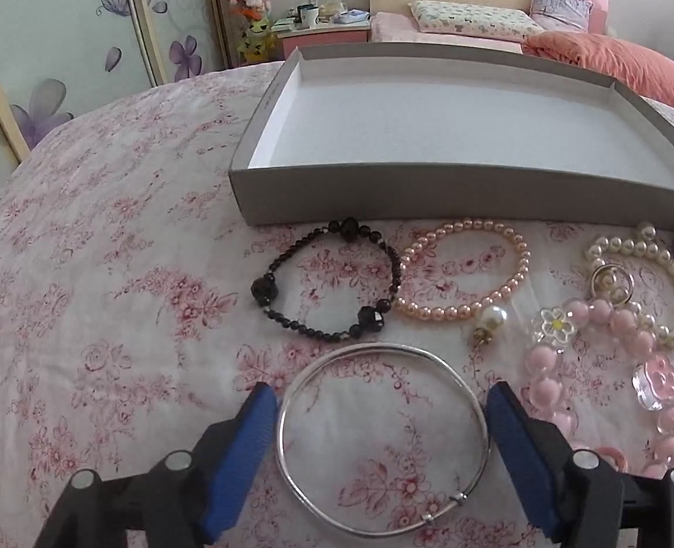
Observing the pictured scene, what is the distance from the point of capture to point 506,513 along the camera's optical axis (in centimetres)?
8.7

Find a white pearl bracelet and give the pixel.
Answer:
[673,268]

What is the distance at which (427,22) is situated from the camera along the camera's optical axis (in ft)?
4.428

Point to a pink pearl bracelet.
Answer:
(464,312)

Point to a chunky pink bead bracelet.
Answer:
(546, 386)

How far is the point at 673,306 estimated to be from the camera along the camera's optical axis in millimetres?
123

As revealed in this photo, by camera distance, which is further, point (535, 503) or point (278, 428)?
point (278, 428)

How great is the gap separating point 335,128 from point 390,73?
0.360 feet

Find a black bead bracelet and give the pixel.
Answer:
[347, 227]

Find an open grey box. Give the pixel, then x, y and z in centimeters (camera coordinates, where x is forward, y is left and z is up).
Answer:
(444,192), at (15.4, -4.7, 3.7)

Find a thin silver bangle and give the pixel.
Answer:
(385, 349)

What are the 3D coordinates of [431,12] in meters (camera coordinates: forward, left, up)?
(1.376, -0.407, 1.292)

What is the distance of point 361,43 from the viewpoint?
27.7 cm

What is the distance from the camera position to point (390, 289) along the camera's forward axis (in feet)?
0.448

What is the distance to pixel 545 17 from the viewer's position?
1.397m

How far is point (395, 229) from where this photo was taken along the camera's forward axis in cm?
16.8

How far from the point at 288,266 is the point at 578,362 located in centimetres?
13.0

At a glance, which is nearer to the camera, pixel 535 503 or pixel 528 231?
pixel 535 503

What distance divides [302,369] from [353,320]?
0.091ft

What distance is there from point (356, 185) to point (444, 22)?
5.608 feet

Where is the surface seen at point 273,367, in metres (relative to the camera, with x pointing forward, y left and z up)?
(0.130, 0.024, -0.034)

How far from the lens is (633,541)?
2.62 inches

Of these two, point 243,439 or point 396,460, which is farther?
point 396,460
